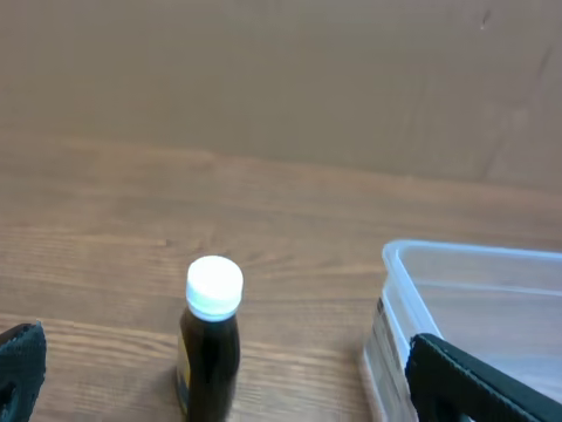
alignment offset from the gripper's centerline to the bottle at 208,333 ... 1 cm to the left, 7 cm down.
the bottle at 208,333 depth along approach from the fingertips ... 8 cm.
